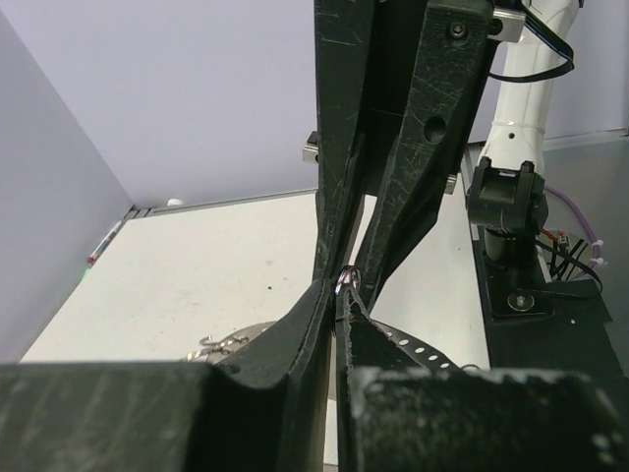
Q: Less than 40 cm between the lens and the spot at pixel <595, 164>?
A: No
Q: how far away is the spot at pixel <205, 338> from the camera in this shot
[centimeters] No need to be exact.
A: 62
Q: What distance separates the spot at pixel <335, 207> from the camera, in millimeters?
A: 161
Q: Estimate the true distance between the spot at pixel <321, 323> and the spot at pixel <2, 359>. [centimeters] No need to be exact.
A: 82
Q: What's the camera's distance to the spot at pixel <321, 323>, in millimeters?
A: 108
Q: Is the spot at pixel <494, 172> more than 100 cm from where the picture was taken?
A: No
